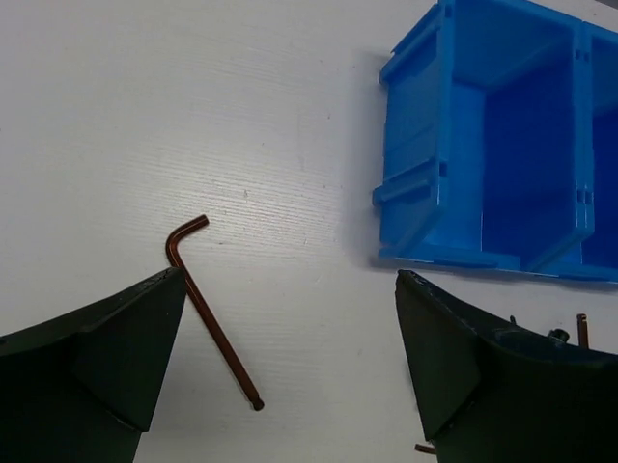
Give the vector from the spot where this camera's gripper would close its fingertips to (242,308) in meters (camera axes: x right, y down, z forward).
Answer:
(-0.049, 0.050, 0.199)

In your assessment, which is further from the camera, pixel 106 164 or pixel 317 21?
pixel 317 21

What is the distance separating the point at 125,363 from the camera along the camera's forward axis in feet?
0.337

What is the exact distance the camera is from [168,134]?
0.346 m

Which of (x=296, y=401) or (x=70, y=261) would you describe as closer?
(x=70, y=261)

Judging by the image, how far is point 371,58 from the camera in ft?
1.357

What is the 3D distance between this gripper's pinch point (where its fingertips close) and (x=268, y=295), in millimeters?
212

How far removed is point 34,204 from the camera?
12.22 inches

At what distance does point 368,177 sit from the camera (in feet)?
1.307

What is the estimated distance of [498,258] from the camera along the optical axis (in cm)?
36.9

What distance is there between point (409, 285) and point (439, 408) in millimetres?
41

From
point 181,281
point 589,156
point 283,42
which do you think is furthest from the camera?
point 283,42

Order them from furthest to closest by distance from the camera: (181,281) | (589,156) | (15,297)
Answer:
(589,156) > (15,297) > (181,281)

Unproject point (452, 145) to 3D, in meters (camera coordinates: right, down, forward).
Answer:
(0.171, -0.102, 0.429)

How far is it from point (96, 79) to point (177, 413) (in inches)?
11.87

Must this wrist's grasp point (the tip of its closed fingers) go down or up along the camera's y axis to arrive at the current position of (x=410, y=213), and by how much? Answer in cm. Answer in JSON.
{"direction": "up", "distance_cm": 3.5}

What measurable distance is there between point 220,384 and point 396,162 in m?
0.264

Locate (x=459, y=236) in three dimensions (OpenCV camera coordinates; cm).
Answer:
(17.5, 0.2, 41.9)

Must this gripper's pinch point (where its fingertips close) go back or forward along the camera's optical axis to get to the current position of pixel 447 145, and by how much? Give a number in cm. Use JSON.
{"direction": "forward", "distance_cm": 14.9}

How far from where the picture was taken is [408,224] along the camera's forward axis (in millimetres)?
327

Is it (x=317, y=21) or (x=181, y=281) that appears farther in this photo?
(x=317, y=21)

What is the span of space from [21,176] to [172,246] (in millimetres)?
134

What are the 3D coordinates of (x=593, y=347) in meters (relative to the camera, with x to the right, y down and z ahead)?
(0.360, 0.139, 0.463)

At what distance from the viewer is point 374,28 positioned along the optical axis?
41.9 cm

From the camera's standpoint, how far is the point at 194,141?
1.154 ft

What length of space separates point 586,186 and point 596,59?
15.3 cm

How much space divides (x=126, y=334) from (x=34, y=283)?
0.264 meters
